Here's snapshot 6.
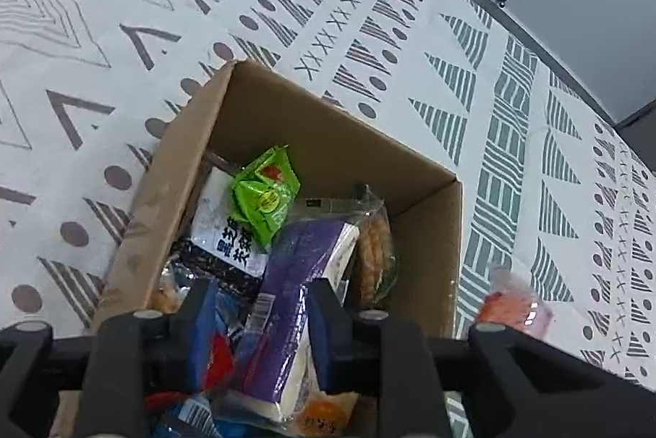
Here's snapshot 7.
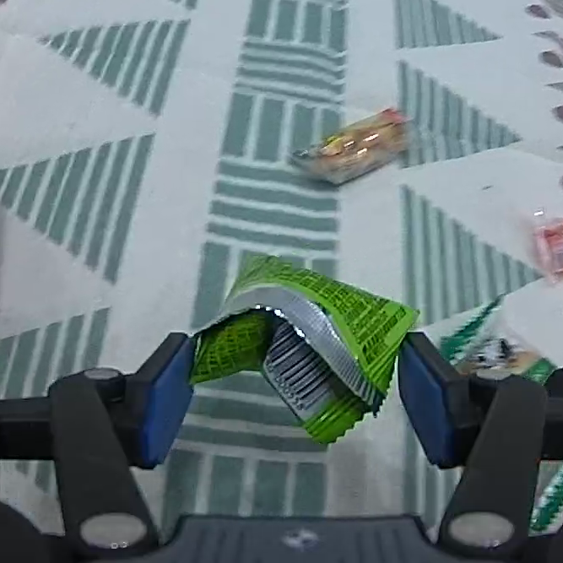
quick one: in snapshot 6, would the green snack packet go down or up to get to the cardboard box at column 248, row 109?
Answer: up
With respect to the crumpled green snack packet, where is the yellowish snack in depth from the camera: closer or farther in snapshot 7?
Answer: farther
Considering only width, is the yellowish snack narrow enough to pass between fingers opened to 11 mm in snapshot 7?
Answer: no
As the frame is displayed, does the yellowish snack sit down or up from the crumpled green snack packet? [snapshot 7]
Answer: up
